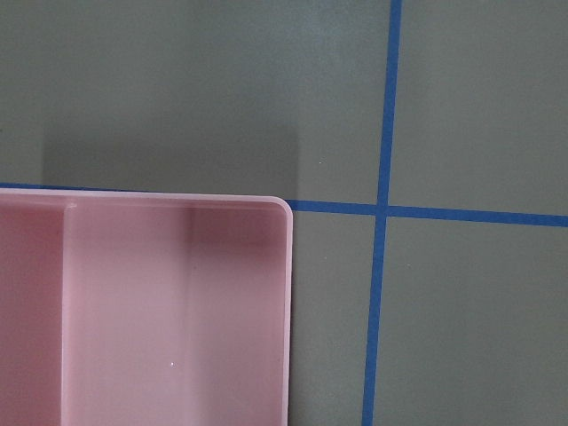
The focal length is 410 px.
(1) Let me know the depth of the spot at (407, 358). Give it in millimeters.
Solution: 386 millimeters
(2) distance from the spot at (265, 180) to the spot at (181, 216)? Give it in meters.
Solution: 0.089 meters
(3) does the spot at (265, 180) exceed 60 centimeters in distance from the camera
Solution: No
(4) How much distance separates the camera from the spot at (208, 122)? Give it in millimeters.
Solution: 397 millimeters
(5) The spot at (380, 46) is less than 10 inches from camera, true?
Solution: No
